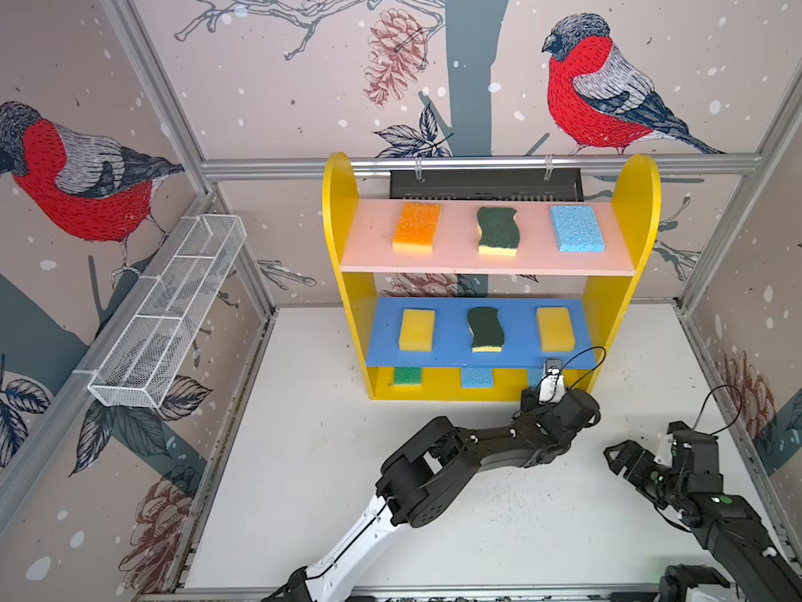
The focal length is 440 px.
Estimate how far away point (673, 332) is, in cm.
117.8
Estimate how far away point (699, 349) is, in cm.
119.4
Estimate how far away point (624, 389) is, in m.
1.067
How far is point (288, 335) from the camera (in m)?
1.173
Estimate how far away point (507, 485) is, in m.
0.902
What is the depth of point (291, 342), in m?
1.159
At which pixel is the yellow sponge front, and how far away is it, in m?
(557, 335), 0.943 m
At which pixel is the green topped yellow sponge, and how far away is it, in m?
(404, 376), 1.051 m
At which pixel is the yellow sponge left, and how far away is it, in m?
(416, 335), 0.945 m
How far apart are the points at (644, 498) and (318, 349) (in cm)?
82.2
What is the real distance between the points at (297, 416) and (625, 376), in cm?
78.9
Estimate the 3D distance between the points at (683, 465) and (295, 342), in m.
0.925
